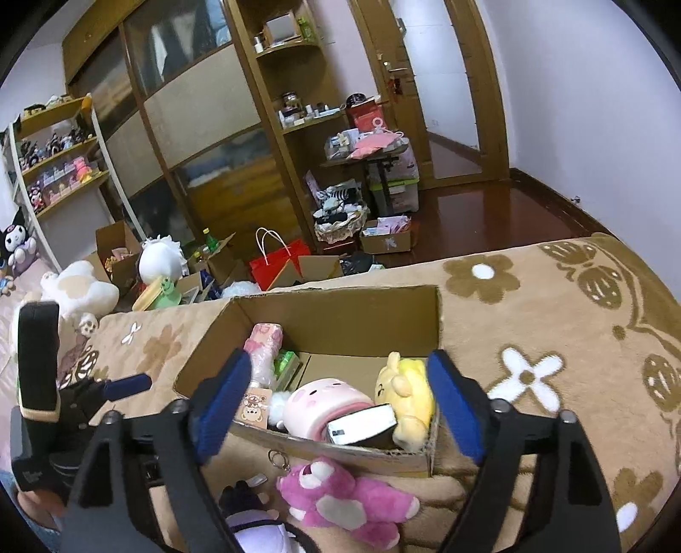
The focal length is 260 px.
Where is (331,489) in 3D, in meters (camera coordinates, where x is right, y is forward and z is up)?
(-0.006, 0.157, -0.160)

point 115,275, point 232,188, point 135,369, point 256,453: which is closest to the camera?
point 256,453

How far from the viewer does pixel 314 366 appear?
31.8 cm

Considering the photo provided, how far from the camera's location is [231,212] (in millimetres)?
1411

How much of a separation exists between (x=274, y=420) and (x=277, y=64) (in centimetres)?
152.7

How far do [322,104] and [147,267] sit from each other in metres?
1.170

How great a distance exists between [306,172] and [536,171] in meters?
1.529

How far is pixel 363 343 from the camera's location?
28.9cm

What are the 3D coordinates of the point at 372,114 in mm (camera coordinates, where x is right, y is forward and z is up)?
(198, 1344, 1013)

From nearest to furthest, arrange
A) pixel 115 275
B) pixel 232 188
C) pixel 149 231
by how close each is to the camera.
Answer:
pixel 115 275 → pixel 232 188 → pixel 149 231

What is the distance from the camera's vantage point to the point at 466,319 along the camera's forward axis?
0.299m

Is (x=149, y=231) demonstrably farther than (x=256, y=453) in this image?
Yes

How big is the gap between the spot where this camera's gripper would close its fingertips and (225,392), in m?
0.065

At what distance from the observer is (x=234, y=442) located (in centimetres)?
25.8

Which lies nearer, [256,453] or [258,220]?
[256,453]

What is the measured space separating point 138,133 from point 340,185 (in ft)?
4.201

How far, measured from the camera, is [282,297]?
0.277 m

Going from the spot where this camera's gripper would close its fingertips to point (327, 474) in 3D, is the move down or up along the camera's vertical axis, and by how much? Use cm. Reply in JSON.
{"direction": "down", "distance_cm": 11.2}

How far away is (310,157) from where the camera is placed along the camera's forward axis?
134.6cm

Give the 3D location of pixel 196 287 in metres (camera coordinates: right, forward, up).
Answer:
(-0.576, 0.951, -0.019)

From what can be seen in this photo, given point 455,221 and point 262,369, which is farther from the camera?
point 455,221

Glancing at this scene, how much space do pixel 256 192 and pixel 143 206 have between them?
0.864m

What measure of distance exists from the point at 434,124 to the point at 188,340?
1.894 meters

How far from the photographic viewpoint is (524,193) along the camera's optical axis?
1.448 metres

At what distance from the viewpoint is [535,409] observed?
0.178 meters

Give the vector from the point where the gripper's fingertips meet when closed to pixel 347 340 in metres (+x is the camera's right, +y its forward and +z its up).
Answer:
(0.009, 0.165, -0.029)

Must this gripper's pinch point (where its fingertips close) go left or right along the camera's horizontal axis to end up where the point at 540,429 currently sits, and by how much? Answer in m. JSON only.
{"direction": "right", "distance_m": 0.056}
